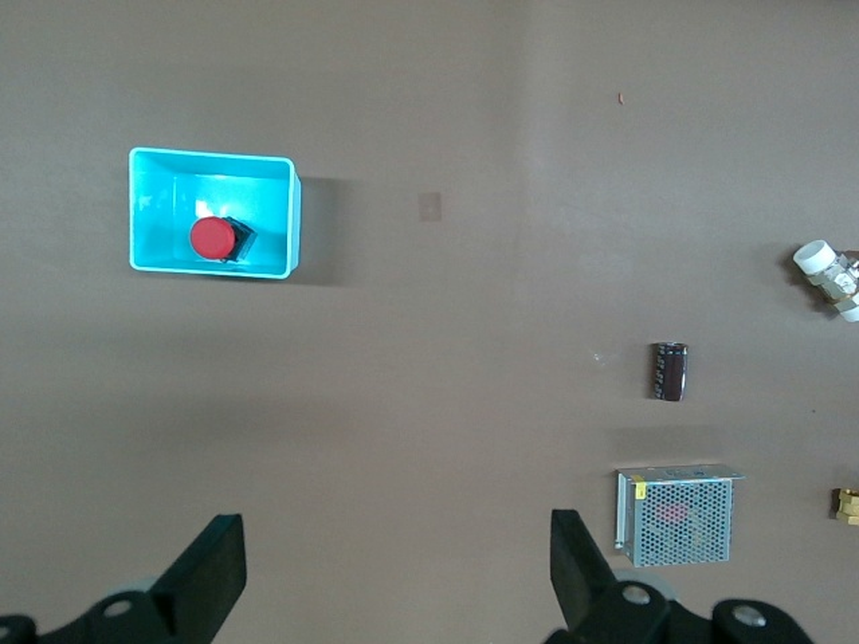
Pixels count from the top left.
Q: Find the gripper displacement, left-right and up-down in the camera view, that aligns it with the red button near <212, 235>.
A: Left by 186 mm, up by 118 mm.
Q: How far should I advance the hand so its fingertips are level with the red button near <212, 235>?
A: About 307 mm.
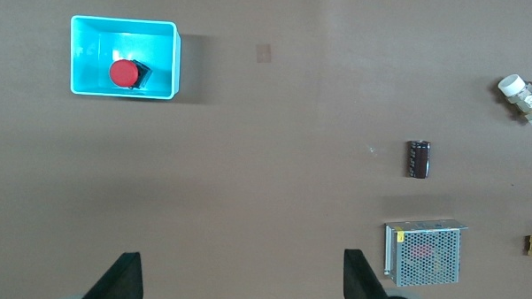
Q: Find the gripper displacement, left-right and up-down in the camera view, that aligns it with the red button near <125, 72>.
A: Left by 186 mm, up by 113 mm.
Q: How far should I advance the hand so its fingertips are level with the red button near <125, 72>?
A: About 319 mm.
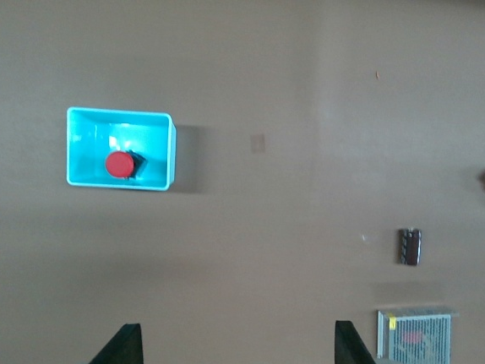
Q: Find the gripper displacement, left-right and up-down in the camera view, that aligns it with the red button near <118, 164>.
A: Left by 189 mm, up by 95 mm.
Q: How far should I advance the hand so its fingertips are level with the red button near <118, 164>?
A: About 301 mm.
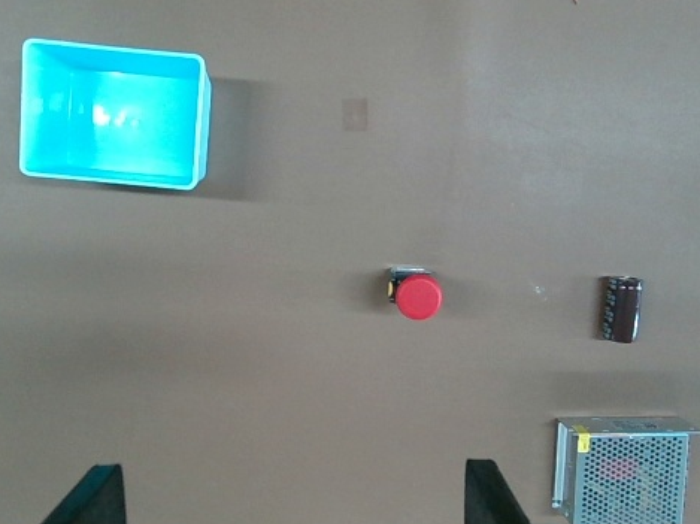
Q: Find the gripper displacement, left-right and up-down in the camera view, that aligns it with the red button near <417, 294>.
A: Right by 79 mm, up by 2 mm.
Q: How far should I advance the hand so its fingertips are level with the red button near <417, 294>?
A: About 324 mm.
